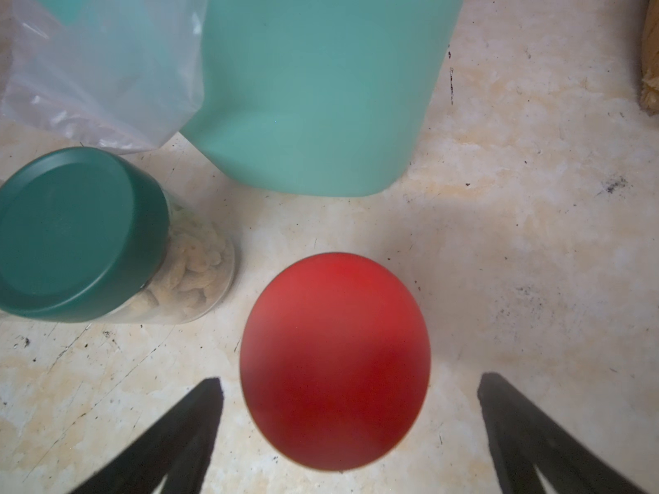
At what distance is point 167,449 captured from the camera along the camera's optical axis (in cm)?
7.2

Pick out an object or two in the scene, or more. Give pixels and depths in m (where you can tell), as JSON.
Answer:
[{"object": "green jar", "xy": [70, 234], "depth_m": 0.142}, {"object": "red lid", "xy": [335, 333]}]

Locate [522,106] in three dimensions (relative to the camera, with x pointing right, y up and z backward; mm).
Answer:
(183, 124, -249)

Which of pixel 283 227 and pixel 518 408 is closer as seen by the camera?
pixel 518 408

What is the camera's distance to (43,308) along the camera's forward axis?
132 mm

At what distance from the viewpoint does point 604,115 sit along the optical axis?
0.236m

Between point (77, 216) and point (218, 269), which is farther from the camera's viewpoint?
point (218, 269)

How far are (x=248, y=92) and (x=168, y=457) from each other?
0.127 meters

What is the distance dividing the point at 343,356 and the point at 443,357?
0.480ft

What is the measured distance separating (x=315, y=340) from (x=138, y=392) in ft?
0.686

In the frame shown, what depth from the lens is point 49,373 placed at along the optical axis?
0.788ft

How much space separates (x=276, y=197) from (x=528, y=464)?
231mm

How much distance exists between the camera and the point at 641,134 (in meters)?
0.228

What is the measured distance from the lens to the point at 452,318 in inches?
8.32

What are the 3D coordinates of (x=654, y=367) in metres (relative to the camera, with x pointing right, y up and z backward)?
(0.235, -0.082, -0.185)

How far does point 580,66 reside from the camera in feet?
0.828

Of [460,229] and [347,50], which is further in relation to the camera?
[460,229]

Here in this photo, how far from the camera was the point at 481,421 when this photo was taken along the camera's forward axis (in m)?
0.192
